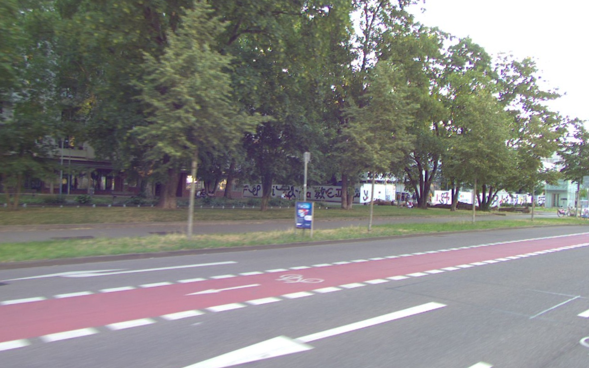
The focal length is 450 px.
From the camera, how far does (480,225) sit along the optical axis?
78.9ft

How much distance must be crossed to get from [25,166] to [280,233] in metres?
9.49

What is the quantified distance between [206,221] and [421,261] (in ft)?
32.6

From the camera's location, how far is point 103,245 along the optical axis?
11.5 meters

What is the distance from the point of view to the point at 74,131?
60.0 feet

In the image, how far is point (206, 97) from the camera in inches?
485

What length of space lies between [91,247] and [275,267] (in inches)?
190

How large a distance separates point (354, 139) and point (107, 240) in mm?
10283

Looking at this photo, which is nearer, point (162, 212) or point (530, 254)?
point (530, 254)

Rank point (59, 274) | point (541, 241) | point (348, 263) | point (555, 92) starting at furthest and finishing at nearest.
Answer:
point (555, 92)
point (541, 241)
point (348, 263)
point (59, 274)

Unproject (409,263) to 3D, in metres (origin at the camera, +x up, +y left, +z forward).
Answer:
(-1.77, -2.59, 10.63)

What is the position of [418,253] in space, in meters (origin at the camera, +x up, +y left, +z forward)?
(-1.86, -3.41, 12.93)

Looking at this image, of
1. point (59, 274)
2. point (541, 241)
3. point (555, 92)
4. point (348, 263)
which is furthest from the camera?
point (555, 92)

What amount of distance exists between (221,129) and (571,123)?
38172 mm

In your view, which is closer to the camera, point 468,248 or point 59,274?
point 59,274

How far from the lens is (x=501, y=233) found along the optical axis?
21274 mm

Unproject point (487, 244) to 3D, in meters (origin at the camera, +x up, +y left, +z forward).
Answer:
(-1.96, -6.41, 15.83)

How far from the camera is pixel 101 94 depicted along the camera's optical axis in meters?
15.5

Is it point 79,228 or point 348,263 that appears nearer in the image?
point 348,263

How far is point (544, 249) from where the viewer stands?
47.8ft

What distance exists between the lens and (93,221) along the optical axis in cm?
1547

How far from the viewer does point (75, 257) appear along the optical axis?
9.38 metres

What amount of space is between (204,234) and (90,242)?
3.97 meters
